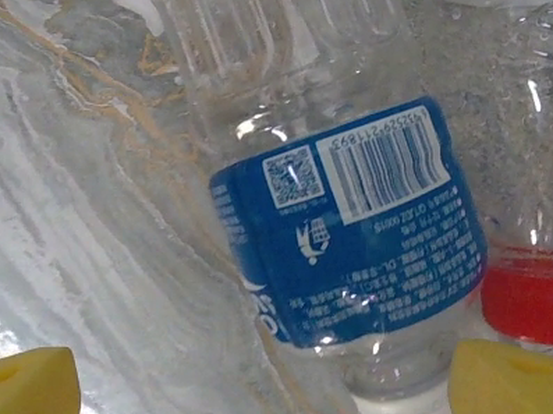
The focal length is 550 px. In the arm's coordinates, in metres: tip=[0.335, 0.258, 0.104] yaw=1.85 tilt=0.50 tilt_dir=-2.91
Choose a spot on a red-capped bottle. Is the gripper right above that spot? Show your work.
Red-capped bottle: at (549, 296)
Where the gripper would land: (259, 318)
Gap right in the image ≈ 0.075 m
Gap up in the image ≈ 0.003 m
Image right, in the arm's axes = (cos(yaw), sin(yaw)) = (cos(1.85), sin(1.85)) = (-0.276, 0.961)
Image up, in the arm's axes = (-sin(yaw), cos(yaw)) = (-0.961, -0.276)
Move = gap right × image right + gap up × image up = 0.075 × (-0.276, 0.961) + 0.003 × (-0.961, -0.276) = (-0.024, 0.071) m
New position = tip + move = (0.335, 0.258) + (-0.024, 0.071) = (0.311, 0.329) m
Length of the move = √((-0.024)² + 0.071²) = 0.075 m
Lined up (within 0.02 m)? 0.075 ≥ 0.02, so no
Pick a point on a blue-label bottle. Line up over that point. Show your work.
Blue-label bottle: at (346, 232)
Where the gripper would land: (259, 318)
Gap right in the image ≈ 0.019 m
Gap up in the image ≈ 0.022 m
Image right, in the arm's axes = (cos(yaw), sin(yaw)) = (cos(1.85), sin(1.85)) = (-0.276, 0.961)
Image up, in the arm's axes = (-sin(yaw), cos(yaw)) = (-0.961, -0.276)
Move = gap right × image right + gap up × image up = 0.019 × (-0.276, 0.961) + 0.022 × (-0.961, -0.276) = (-0.026, 0.012) m
New position = tip + move = (0.335, 0.258) + (-0.026, 0.012) = (0.309, 0.270) m
Length of the move = √((-0.026)² + 0.012²) = 0.029 m
Lined up before the move (within 0.02 m)? 0.029 ≥ 0.02, so no
